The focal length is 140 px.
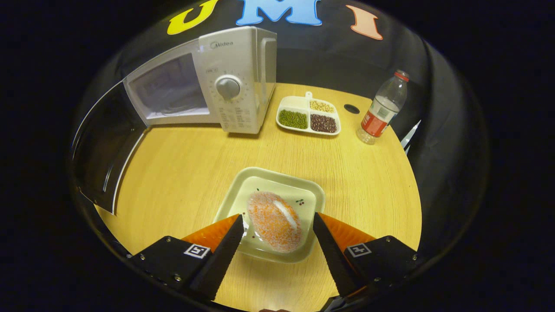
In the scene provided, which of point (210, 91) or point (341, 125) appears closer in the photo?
point (210, 91)

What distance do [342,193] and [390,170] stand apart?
6.41 inches

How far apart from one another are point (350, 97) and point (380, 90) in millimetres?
278

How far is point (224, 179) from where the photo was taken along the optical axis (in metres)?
0.239

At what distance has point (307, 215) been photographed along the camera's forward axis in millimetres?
206

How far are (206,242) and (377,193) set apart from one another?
0.978 ft

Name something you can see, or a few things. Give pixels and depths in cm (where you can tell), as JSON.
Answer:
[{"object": "pale square plate", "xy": [305, 190], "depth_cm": 23.1}, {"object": "plastic water bottle", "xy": [382, 111]}, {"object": "white microwave oven", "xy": [230, 82], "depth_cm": 17.5}]

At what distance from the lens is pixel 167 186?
216 millimetres

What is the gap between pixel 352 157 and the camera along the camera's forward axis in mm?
275

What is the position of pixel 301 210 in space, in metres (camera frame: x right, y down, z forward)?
(0.039, 0.096, 0.210)

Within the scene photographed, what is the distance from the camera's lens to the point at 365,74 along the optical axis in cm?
41.1

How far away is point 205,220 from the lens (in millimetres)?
190

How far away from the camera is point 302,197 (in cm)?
22.4

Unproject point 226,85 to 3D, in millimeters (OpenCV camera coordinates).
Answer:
(-80, -131, 177)

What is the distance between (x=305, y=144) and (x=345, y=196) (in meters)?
0.149

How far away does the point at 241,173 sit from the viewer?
0.236 meters

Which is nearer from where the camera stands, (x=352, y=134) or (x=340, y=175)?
(x=340, y=175)

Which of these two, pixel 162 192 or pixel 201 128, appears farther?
pixel 201 128
